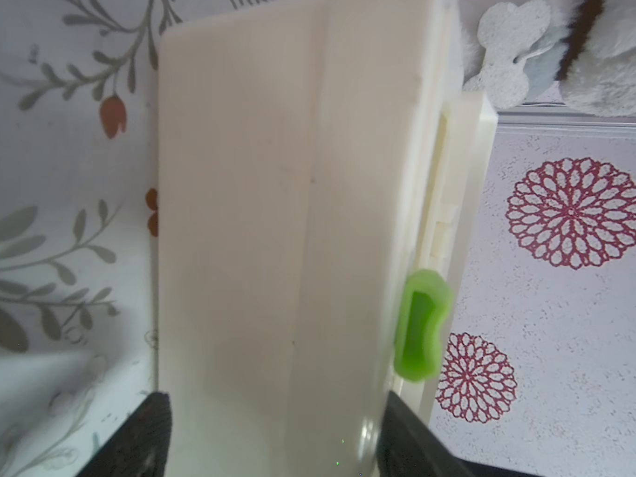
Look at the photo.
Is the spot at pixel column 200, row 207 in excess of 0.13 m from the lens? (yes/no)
No.

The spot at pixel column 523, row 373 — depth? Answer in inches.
~27.1 in.

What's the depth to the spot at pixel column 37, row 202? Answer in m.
~0.069 m.

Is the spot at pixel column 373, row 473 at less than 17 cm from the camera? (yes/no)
Yes.

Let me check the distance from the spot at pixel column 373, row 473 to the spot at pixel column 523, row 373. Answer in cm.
~73.9 cm.

